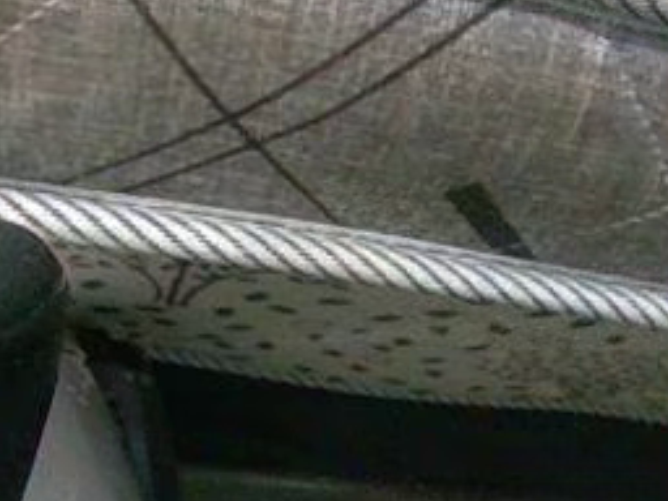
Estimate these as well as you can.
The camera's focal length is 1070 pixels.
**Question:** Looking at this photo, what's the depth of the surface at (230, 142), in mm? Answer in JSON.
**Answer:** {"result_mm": 197}

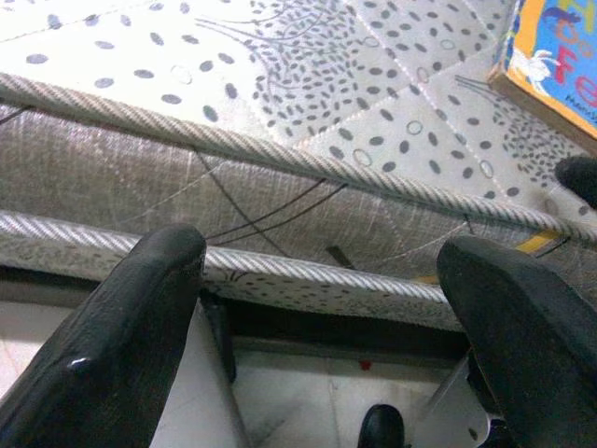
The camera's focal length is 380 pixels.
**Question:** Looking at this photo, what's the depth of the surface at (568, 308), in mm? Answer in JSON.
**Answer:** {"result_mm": 64}

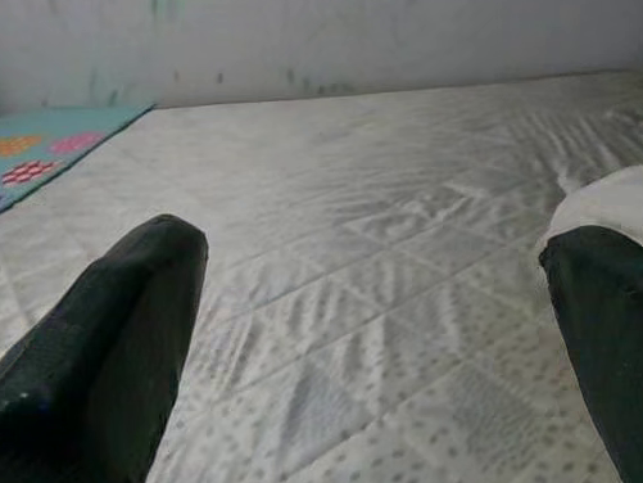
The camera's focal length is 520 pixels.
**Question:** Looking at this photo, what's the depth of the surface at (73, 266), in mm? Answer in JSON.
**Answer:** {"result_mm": 722}

